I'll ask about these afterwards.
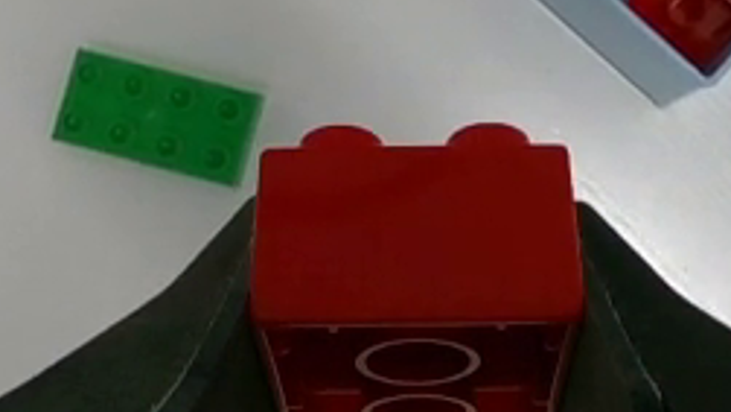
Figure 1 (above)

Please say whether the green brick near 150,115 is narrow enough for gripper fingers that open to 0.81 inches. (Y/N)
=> N.
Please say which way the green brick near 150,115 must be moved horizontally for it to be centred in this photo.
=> Right.
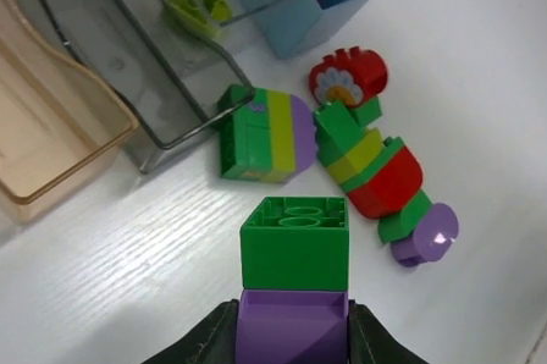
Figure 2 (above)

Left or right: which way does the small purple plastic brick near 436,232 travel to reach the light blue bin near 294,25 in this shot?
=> Left.
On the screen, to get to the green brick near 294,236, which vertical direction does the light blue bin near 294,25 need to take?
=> Down.
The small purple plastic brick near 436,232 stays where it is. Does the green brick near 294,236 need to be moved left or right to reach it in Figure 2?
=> Right.
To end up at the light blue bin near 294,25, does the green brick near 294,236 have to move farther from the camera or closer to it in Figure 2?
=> Farther.
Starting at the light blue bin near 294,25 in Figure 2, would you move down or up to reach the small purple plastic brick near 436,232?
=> Down.
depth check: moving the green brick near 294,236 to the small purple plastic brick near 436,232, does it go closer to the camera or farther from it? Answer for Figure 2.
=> Farther.
